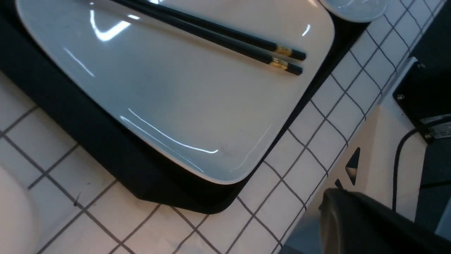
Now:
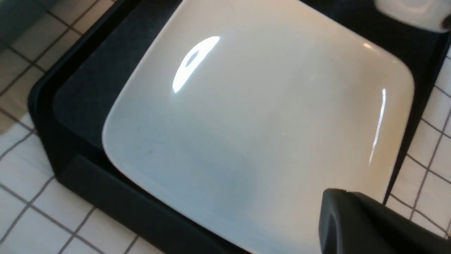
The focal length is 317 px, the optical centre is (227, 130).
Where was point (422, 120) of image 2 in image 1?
[331, 76]
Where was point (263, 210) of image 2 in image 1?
[174, 115]
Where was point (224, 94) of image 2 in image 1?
out of view
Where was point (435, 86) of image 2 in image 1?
[348, 51]
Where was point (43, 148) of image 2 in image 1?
out of view
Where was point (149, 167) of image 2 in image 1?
[62, 44]
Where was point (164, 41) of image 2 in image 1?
out of view
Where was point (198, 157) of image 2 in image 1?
[118, 49]
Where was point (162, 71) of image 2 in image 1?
out of view
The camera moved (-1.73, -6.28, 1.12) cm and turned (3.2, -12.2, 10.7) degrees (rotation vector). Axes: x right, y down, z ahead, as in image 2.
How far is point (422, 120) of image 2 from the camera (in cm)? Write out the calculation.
Match in image 1: (331, 76)
Lens distortion: small
Corrected for the turn = (331, 76) rotated by (-3.2, 12.2, -10.7) degrees = (399, 63)
Shift in y = 63 - 120 = -57 px
Pixels from centre = 63 - 130 = -67 px
Depth = (focal length * move down - pixels from centre * move ahead) / shift = (317 * (-6.28) - (-67) * 1.12) / (-57) = (-1990.76 - (-75.04)) / (-57) = -1915.72 / (-57) = 33.6 cm
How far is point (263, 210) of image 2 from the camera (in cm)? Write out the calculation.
Match in image 1: (174, 115)
Lens distortion: small
Corrected for the turn = (174, 115) rotated by (-3.2, 12.2, -10.7) degrees = (241, 136)
Shift in y = 136 - 210 = -74 px
Pixels from centre = 136 - 130 = 6 px
Depth = (focal length * move down - pixels from centre * move ahead) / shift = (317 * (-6.28) - 6 * 1.12) / (-74) = (-1990.76 - 6.72) / (-74) = -1997.48 / (-74) = 27.0 cm
